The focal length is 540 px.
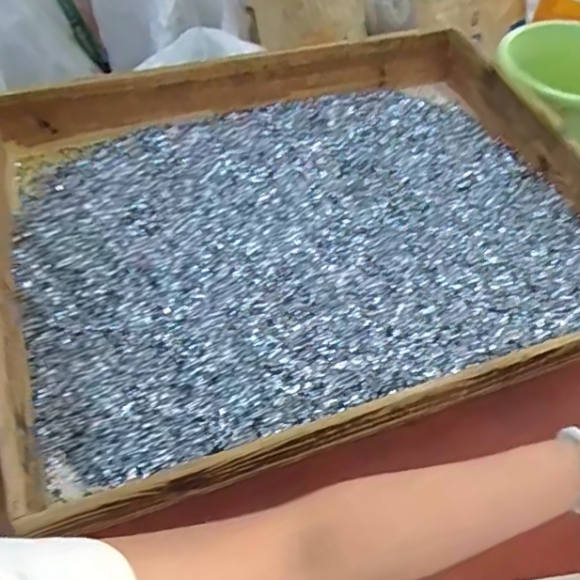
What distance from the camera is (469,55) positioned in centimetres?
87.7

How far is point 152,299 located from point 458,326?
0.34 m

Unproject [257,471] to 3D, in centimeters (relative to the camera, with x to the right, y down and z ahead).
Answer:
(-3.1, 17.1, 49.6)

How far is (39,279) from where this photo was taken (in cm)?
64.6

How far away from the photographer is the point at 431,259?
2.159 ft

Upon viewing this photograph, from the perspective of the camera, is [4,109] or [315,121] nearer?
[4,109]

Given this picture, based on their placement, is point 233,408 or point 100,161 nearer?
point 233,408

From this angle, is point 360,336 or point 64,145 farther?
point 64,145

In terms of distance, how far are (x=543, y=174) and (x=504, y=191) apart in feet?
0.21

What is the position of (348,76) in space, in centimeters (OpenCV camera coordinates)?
(9.8, -33.4, 91.3)

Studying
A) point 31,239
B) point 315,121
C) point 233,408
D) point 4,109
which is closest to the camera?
point 233,408

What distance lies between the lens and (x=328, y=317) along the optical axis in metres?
0.61

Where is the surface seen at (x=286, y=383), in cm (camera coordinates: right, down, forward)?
(-0.3, 9.5, 53.8)

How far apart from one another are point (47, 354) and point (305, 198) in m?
0.36

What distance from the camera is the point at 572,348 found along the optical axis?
534 mm

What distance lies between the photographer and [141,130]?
2.818ft

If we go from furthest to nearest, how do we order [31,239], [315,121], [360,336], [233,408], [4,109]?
[315,121]
[4,109]
[31,239]
[360,336]
[233,408]

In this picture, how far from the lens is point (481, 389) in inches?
20.78

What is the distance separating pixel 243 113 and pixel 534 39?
64.7cm

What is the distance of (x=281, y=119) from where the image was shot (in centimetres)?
86.6

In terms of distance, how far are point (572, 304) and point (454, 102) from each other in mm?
458

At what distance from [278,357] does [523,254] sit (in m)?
0.34

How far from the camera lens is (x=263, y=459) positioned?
48.4cm
